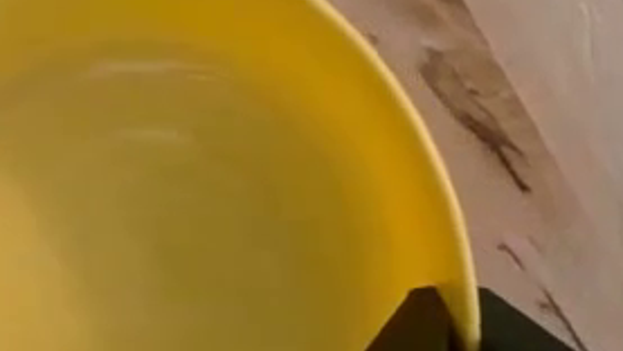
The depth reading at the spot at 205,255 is 13.6 cm.
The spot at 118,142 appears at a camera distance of 13.4 cm.
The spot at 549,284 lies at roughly 13.5 cm from the camera.
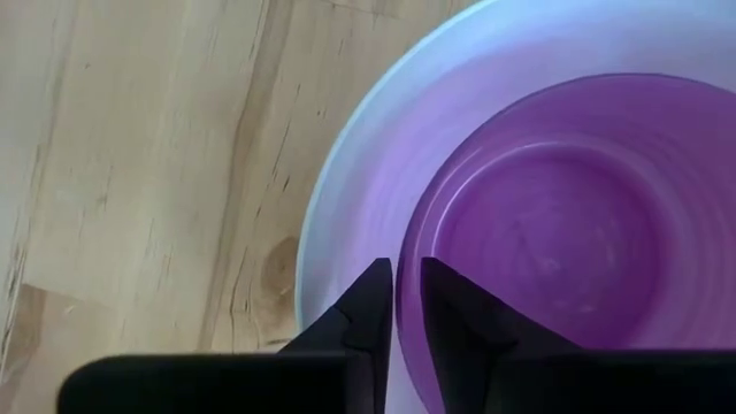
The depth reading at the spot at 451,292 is 8.0 cm.
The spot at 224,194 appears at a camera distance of 15.3 cm.
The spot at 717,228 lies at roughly 12.2 cm from the camera.
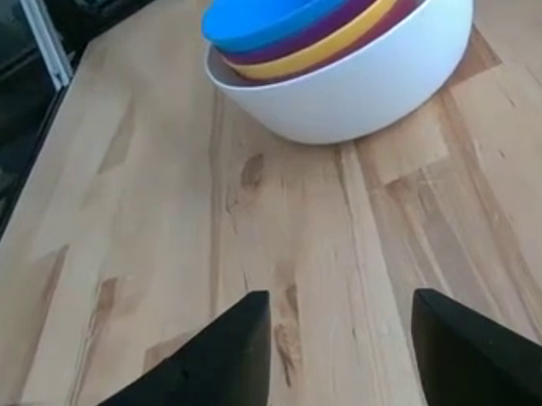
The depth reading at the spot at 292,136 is 28.6 cm.
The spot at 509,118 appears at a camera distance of 24.4 cm.
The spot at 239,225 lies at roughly 29.6 cm from the camera.
